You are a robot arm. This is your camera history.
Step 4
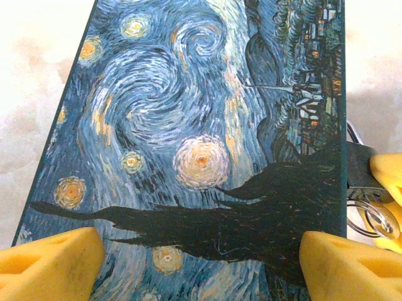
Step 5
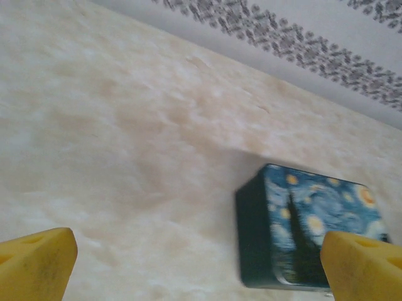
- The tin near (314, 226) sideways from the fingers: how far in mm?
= 126 right
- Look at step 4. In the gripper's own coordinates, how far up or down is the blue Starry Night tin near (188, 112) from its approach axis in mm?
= 40 up
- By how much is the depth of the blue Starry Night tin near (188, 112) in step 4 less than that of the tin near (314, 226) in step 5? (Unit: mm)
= 158
